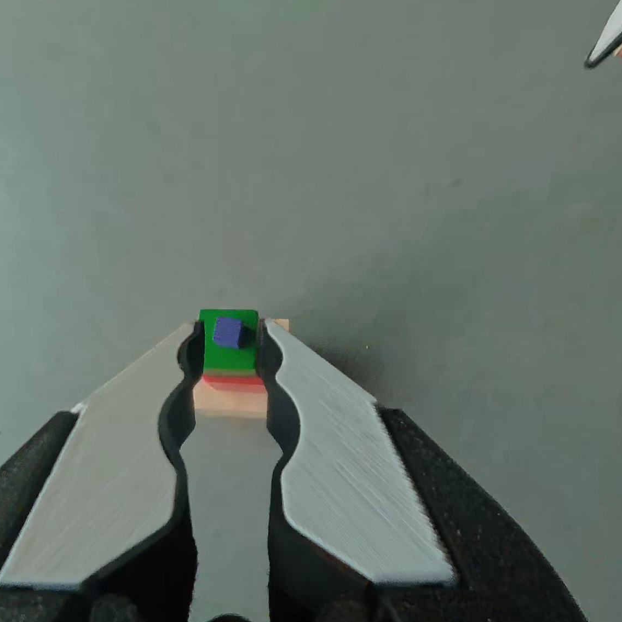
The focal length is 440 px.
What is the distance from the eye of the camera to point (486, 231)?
317 millimetres

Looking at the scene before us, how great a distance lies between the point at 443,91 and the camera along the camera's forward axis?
1.140 feet

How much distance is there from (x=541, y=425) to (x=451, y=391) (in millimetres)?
53

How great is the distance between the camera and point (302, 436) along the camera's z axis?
8.8cm

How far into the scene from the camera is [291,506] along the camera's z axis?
0.072 metres

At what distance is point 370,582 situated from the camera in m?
0.061

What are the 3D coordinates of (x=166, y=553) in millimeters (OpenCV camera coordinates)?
(-23, 38, 62)

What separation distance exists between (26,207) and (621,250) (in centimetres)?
39.9

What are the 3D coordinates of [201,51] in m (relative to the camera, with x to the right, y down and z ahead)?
(-0.087, -0.190, 0.351)

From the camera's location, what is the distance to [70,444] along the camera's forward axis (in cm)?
7.8

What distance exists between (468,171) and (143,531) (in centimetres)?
32.0

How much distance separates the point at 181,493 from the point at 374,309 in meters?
0.236

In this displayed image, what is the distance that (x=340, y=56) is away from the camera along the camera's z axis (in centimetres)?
35.4

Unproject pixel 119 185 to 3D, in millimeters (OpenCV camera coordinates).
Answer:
(-142, -88, 315)

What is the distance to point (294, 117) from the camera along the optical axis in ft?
1.105

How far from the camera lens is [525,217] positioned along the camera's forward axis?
32.1 cm

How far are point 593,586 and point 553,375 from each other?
118 mm
